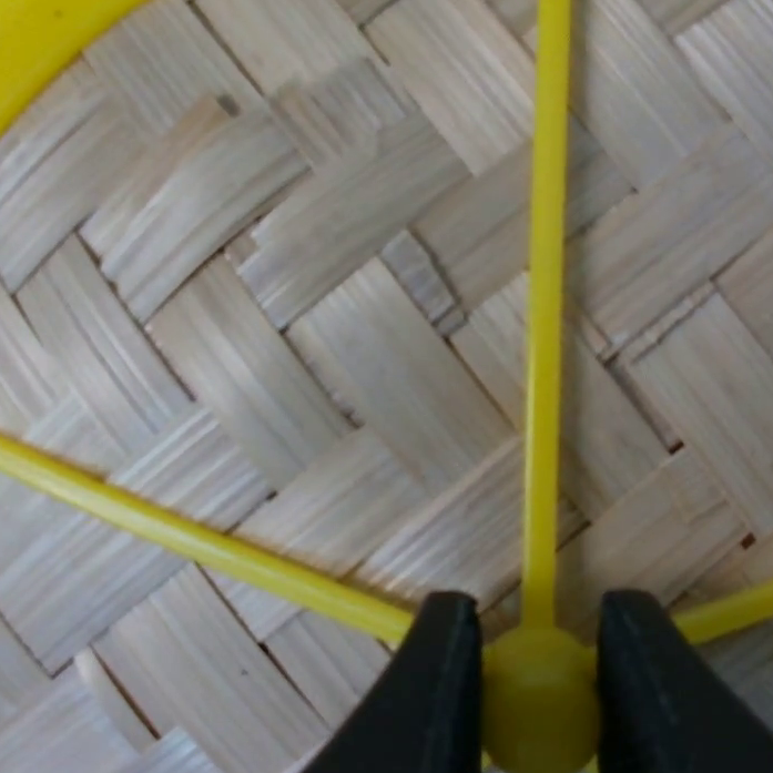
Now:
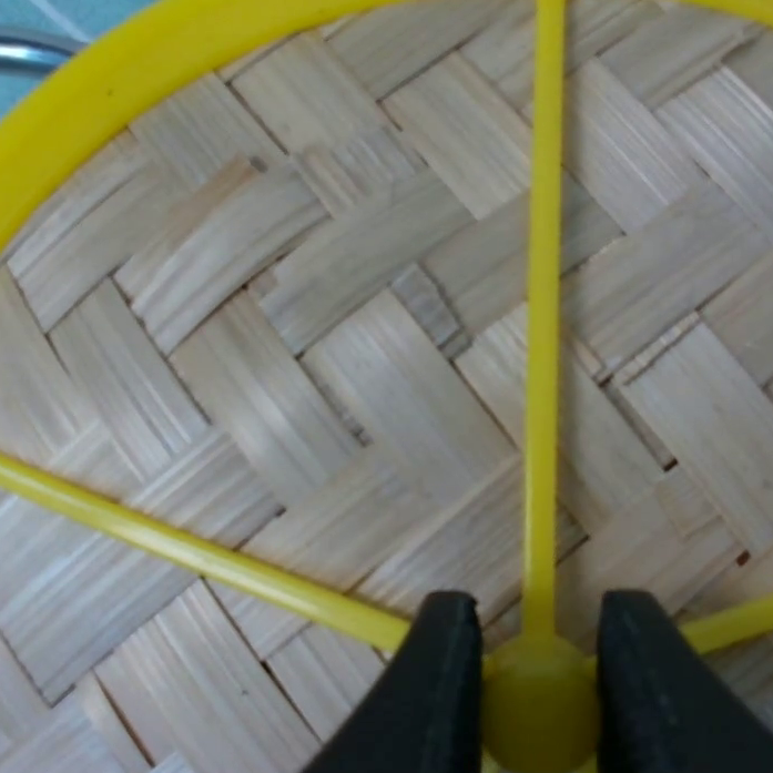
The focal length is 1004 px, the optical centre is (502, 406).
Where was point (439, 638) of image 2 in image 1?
on the gripper
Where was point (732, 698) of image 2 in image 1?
on the gripper
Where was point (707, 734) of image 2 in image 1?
on the gripper
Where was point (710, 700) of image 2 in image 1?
on the gripper
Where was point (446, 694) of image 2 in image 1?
on the gripper
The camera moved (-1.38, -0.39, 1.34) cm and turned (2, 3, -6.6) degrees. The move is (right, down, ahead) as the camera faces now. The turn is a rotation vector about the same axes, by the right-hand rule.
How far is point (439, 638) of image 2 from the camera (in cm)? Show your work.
Match in image 1: it moves with the camera, so can't triangulate
Depth by eye ~ 10.1 cm
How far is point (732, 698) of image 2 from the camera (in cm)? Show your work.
Match in image 1: it moves with the camera, so can't triangulate
Depth by eye ~ 8.9 cm
